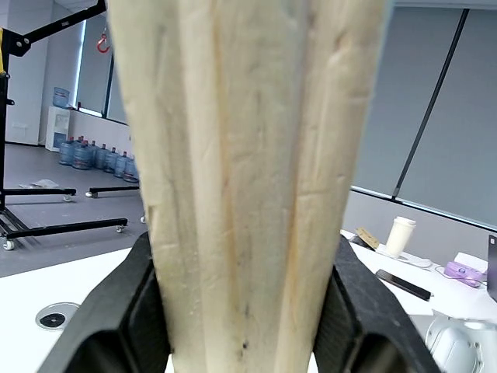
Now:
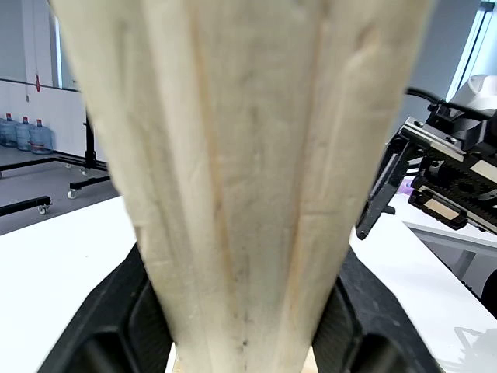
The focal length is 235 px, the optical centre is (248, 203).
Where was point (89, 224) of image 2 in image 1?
hidden
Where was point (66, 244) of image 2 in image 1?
hidden
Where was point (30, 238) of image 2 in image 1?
[114, 262]
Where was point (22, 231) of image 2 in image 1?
[110, 256]
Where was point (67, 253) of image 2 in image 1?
hidden
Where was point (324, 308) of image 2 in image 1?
on the gripper
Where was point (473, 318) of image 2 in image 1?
out of view
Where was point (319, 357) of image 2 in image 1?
on the gripper
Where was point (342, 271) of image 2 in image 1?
on the gripper
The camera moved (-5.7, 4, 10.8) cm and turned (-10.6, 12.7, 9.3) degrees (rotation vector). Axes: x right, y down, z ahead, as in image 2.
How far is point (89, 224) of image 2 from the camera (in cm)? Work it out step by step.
Same point in image 1: hidden, so can't triangulate
Estimated depth ≈ 40.1 cm
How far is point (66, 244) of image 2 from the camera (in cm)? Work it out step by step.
Same point in image 1: hidden, so can't triangulate
Estimated depth ≈ 34.0 cm
